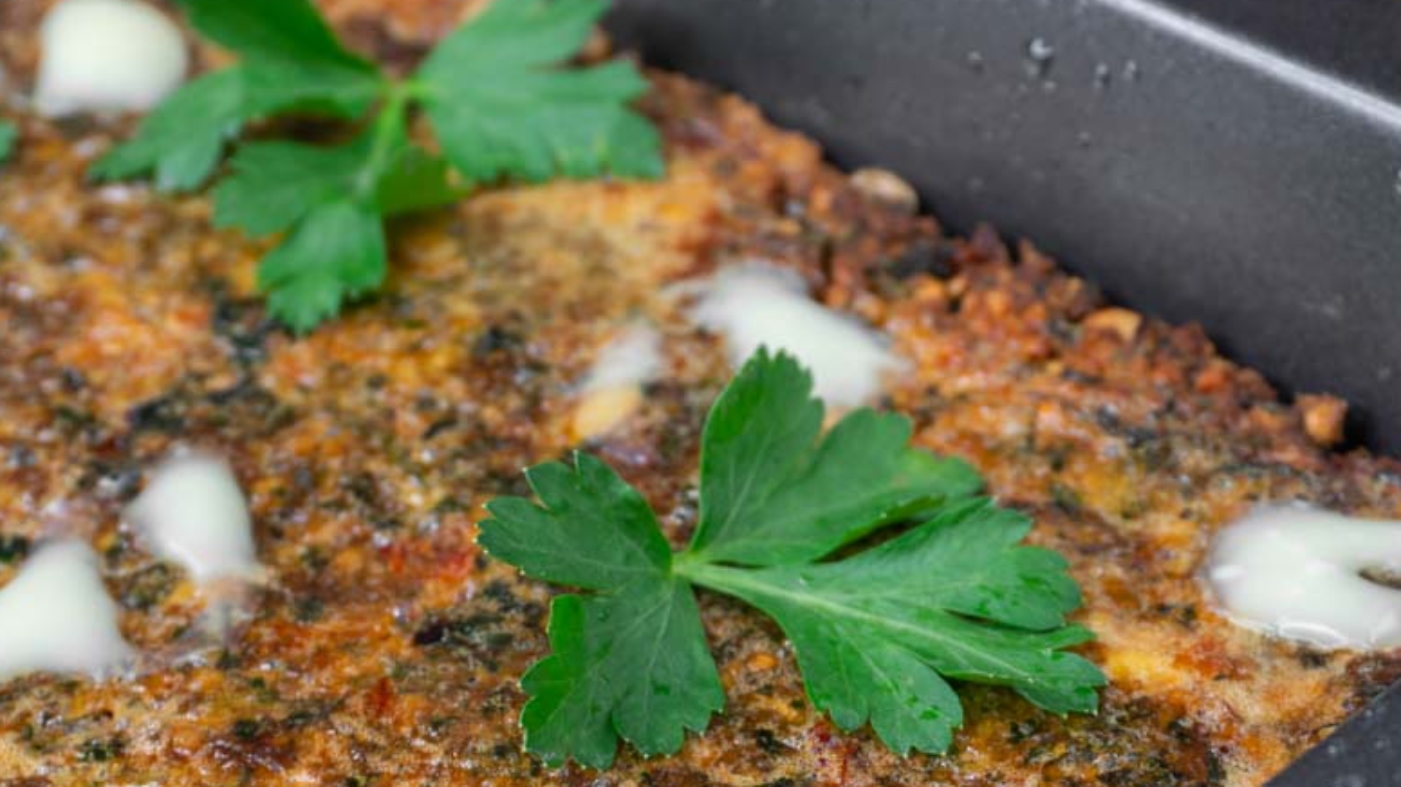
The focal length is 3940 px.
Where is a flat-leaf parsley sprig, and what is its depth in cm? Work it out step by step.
Position in the image: (786, 574)
Endpoints: (482, 549), (1073, 580)
Apparent size = sqrt((1073 - 482)**2 + (580 - 549)**2) = 592 px
Physical size ~ 4.4 cm
Distance = focal length * physical size / apparent size = 3940 * 4.4 / 592 = 29.3 cm
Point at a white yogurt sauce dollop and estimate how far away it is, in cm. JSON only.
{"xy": [1335, 591], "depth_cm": 30.1}
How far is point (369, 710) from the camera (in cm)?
29.7
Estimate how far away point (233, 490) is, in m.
0.316
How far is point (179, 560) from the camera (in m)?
0.311
